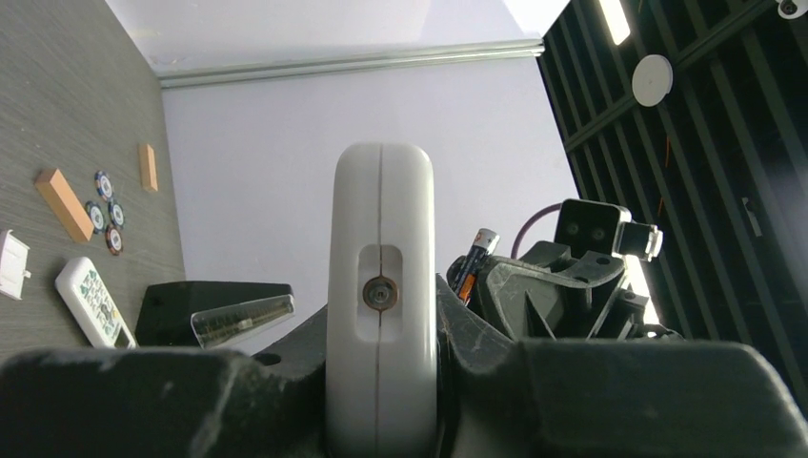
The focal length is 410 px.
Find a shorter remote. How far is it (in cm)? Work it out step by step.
Pixel: (79, 283)
Edges: (75, 318), (111, 298)
Size in pixels = √((111 - 75)² + (318 - 298)²) = 41 px
Real size ≈ 4.1 cm
Distance from the camera = focal length × real size / size in pixels = 410 × 4.1 / 41 = 41.0 cm
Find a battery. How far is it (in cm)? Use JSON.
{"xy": [486, 239], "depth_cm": 17.8}
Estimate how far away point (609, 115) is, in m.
2.693
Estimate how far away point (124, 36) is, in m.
0.687
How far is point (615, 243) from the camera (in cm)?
27.6
